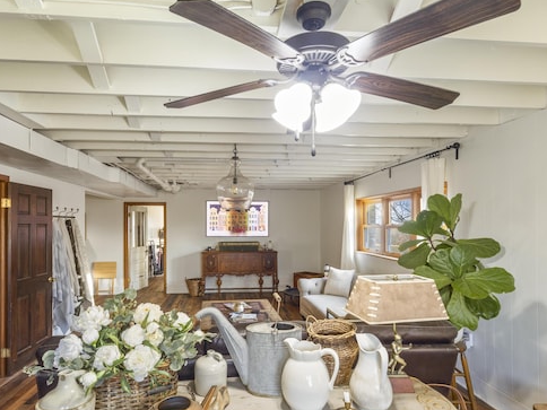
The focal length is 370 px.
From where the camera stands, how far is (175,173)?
5.30m

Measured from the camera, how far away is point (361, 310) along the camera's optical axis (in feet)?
4.07

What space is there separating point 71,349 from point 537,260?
113 inches

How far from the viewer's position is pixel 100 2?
4.24 ft

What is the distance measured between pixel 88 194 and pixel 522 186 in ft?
20.4

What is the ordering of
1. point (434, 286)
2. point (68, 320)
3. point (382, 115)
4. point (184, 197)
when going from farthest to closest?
1. point (184, 197)
2. point (68, 320)
3. point (382, 115)
4. point (434, 286)

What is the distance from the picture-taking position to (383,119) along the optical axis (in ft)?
8.95

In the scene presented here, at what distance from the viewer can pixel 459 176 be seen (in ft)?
11.4

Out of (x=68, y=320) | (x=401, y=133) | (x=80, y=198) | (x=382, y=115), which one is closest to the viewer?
(x=382, y=115)

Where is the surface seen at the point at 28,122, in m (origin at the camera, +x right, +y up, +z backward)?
(-1.82, 0.61, -2.66)

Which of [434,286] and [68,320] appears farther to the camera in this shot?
[68,320]

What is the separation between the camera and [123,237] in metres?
7.12

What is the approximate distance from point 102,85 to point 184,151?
74.8 inches

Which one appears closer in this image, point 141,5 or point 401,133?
point 141,5

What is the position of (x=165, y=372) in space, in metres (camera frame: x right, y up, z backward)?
(-0.38, -0.59, -1.26)

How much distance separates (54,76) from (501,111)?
3.08 m

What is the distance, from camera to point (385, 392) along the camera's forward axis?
1.30 m

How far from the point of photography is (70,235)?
4.77 meters

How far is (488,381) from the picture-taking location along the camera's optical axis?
3046mm

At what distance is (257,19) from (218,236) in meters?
6.26

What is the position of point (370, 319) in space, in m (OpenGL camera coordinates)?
(0.31, -0.37, -1.20)

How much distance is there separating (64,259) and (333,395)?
419cm

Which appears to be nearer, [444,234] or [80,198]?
[444,234]
